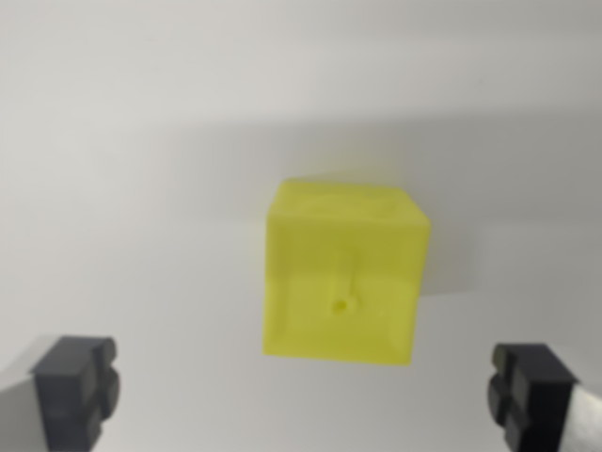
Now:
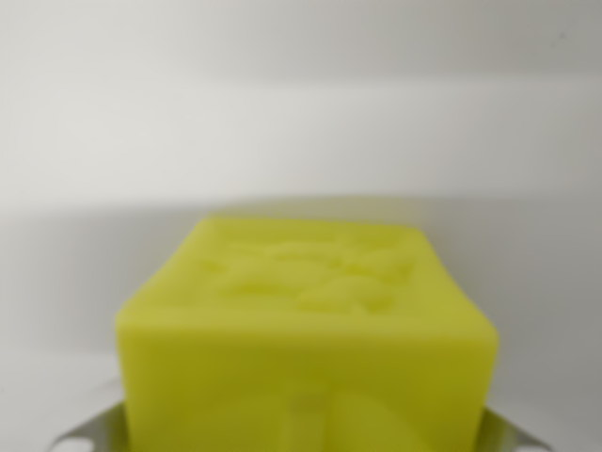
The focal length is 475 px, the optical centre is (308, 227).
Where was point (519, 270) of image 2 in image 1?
[459, 213]
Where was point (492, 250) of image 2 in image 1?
[443, 201]
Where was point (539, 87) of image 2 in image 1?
[466, 110]
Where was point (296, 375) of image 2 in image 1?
[342, 243]
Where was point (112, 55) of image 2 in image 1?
[234, 92]
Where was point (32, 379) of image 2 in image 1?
[174, 280]
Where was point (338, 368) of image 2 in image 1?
[360, 239]
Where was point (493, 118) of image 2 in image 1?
[441, 127]
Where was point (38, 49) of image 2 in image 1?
[193, 89]
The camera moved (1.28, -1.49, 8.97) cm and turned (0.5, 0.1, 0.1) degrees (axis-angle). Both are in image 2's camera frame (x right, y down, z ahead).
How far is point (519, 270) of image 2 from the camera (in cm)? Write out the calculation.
In image 1: (459, 213)
Lens distortion: small
With the camera's turn undone = (459, 213) rotated by (-0.5, -0.1, -0.1) degrees = (458, 217)
Parallax in x = 458 − 519 = -61 px
Pixels from centre = 458 − 308 = 150 px
Depth = (focal length × move right − pixels from centre × move ahead) ÷ parallax = (475 × 1.28 − 150 × 8.97) ÷ (-61) = (608 − 1345.5) ÷ (-61) = -737.5 ÷ (-61) = 12.1 cm
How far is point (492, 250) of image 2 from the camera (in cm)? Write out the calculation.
In image 1: (443, 201)
Lens distortion: small
With the camera's turn undone = (443, 201) rotated by (-0.5, -0.1, -0.1) degrees = (442, 205)
Parallax in x = 442 − 492 = -50 px
Pixels from centre = 442 − 308 = 134 px
Depth = (focal length × move right − pixels from centre × move ahead) ÷ parallax = (475 × 1.28 − 134 × 8.97) ÷ (-50) = (608 − 1201.98) ÷ (-50) = -593.98 ÷ (-50) = 11.9 cm
